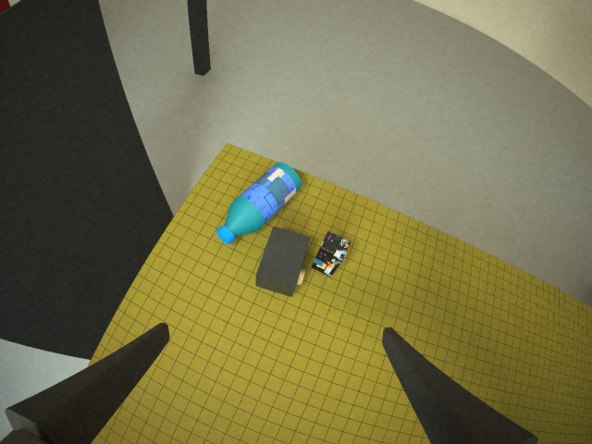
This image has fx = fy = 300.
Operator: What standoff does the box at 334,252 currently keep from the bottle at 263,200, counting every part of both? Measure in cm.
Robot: Roughly 9.4 cm
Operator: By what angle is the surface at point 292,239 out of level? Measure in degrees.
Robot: Roughly 0°
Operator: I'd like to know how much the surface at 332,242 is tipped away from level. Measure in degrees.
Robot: Roughly 0°
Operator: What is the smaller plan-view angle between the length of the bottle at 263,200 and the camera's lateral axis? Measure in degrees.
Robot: Roughly 51°
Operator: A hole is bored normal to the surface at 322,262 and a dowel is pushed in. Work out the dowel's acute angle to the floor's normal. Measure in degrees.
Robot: Roughly 90°
